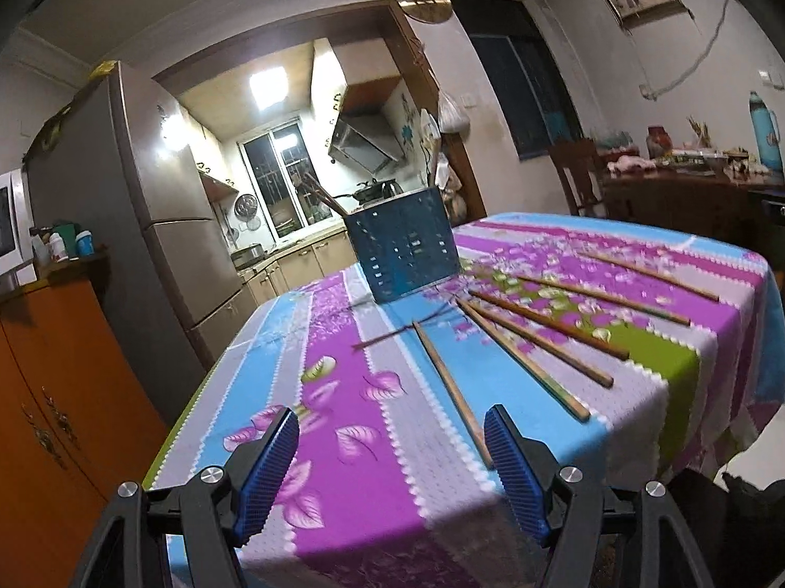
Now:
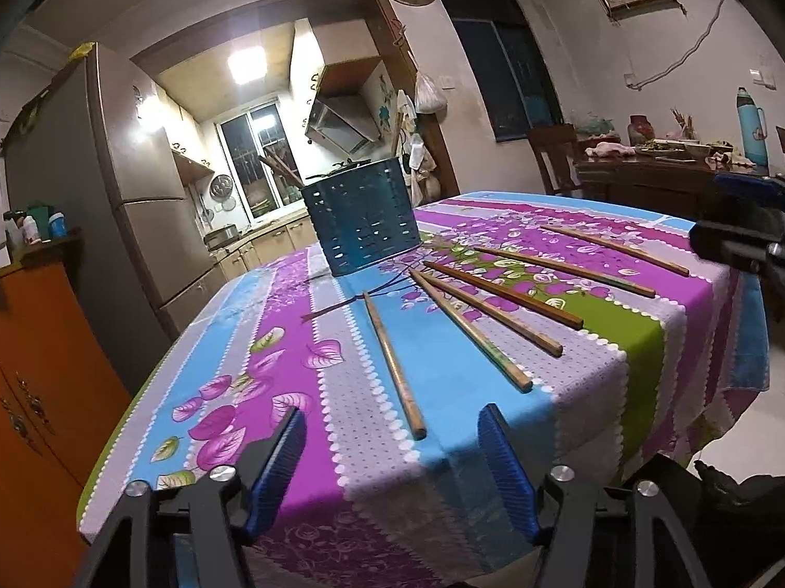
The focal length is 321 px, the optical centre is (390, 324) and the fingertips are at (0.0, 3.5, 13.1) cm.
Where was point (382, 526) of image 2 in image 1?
[451, 548]
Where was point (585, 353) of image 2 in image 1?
[633, 384]
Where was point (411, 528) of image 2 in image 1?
[475, 548]
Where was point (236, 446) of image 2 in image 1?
[303, 479]
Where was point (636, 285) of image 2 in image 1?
[673, 315]
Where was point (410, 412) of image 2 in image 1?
[481, 444]
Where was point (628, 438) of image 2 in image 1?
[664, 456]
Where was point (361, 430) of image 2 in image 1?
[434, 462]
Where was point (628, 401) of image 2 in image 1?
[666, 423]
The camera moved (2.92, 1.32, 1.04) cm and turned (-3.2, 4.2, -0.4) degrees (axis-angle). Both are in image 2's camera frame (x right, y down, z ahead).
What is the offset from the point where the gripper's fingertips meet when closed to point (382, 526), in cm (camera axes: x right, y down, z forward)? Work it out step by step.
Match in image 1: (451, 548)
Lens distortion: too large to triangulate
Depth ≈ 14.2 cm
Right of the camera ≈ -0.4 cm
Down from the camera ≈ 10.4 cm
Offset = (right, down, depth) - fingertips = (-0.4, 10.4, 14.2) - (0.0, 3.5, 13.1) = (-0.4, 6.9, 1.1) cm
Would the fingertips close on that exact spot? no
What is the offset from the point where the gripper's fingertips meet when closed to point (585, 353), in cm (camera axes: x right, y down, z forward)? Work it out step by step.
Match in image 1: (633, 384)
Lens distortion: too large to triangulate
Depth ≈ 16.6 cm
Right of the camera ≈ 11.7 cm
Down from the camera ≈ 1.7 cm
Offset = (right, down, depth) - fingertips = (11.7, 1.7, 16.6) - (0.0, 3.5, 13.1) = (11.7, -1.8, 3.5) cm
Would the fingertips close on that exact spot? no
